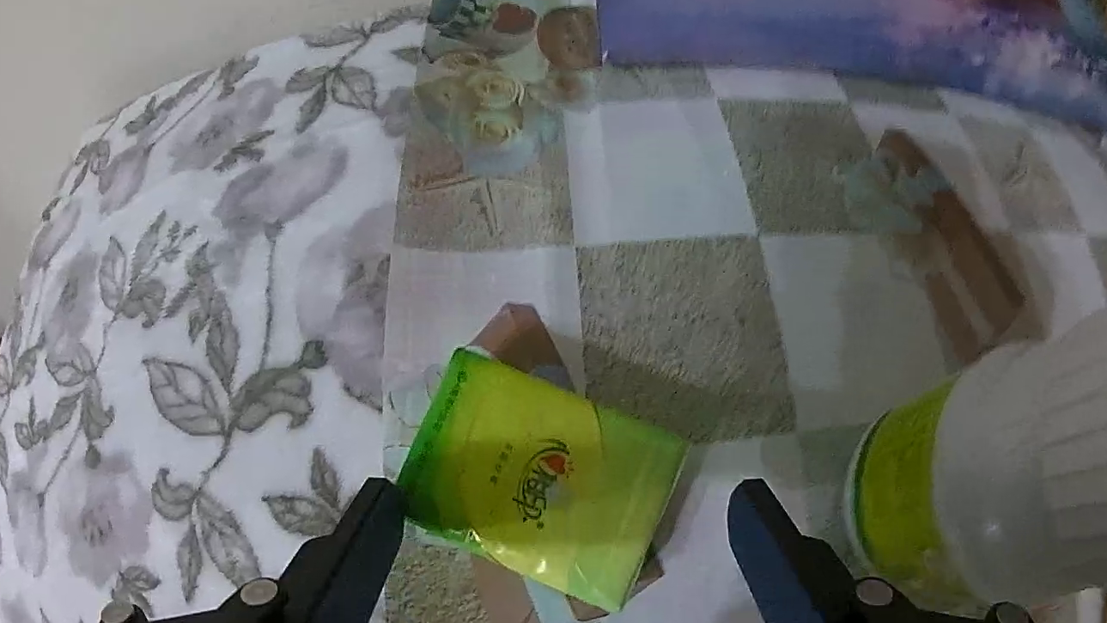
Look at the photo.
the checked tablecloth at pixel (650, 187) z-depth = 17.3 cm
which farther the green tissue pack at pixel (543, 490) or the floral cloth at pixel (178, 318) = The floral cloth
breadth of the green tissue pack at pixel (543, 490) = 5.9 cm
